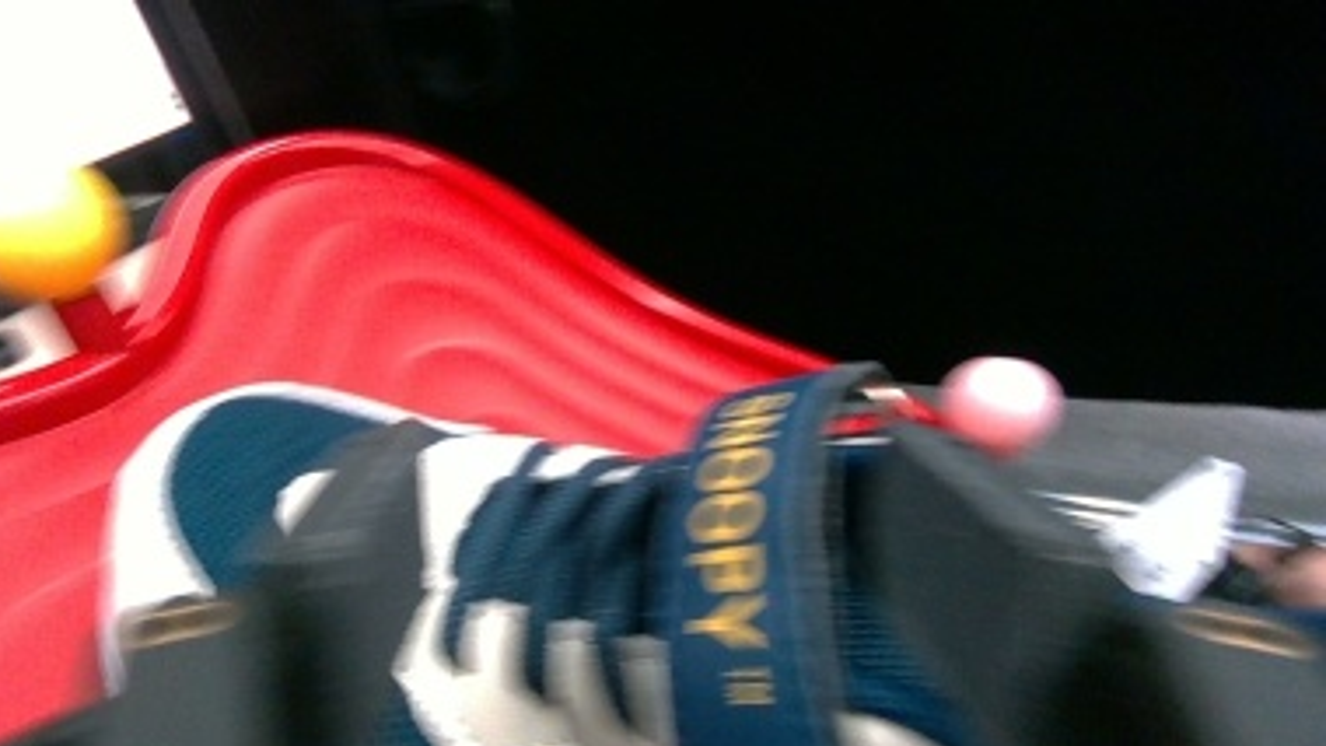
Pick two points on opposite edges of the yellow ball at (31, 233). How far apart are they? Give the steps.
Real span ≈ 2.4 cm
Opposite edges: (24, 188), (41, 299)
Span in pixels = √((41 − 24)² + (299 − 188)²) = 112 px
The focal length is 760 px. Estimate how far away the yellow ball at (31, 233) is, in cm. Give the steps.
Distance = focal length × real span / span in pixels = 760 × 2.4 / 112 = 16.3 cm
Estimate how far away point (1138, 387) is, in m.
1.444
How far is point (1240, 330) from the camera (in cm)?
130.8
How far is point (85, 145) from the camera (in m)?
1.544
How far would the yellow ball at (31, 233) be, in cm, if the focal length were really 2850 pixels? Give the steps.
Distance = focal length × real span / span in pixels = 2850 × 2.4 / 112 = 61.1 cm
